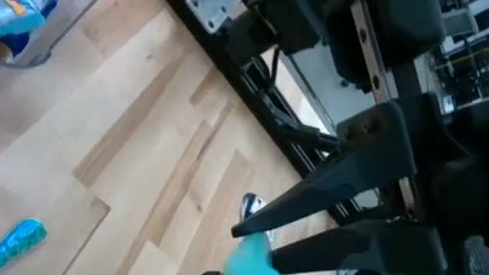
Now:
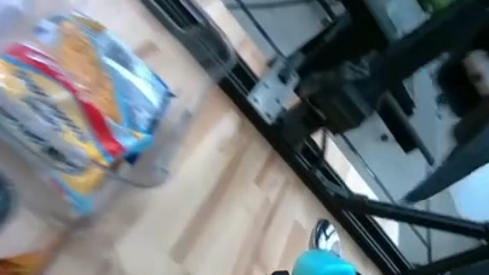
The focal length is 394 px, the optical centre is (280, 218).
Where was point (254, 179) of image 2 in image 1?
[190, 97]
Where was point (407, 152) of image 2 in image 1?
[365, 91]
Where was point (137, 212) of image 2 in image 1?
[28, 119]
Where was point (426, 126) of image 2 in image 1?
hidden
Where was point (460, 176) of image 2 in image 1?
moved
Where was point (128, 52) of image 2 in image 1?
out of view
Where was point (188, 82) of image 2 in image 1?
out of view
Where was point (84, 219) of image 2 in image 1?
out of view
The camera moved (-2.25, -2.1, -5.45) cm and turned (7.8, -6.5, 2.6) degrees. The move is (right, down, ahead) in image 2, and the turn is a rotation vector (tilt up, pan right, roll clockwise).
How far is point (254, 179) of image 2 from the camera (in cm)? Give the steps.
In image 1: (190, 97)
Lens distortion: small
With the camera's turn undone = (190, 97) rotated by (-7.8, 6.5, -2.6) degrees = (234, 158)
Shift in y = 158 - 179 = -21 px
Pixels from centre = 158 - 218 = -60 px
Depth = (focal length * move down - pixels from centre * move ahead) / shift = (394 * (-2.1) - (-60) * (-5.45)) / (-21) = (-827.4 - 327) / (-21) = -1154.4 / (-21) = 55.0 cm
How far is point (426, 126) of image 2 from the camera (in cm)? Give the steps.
In image 1: hidden, so can't triangulate
Estimated depth ≈ 112.7 cm
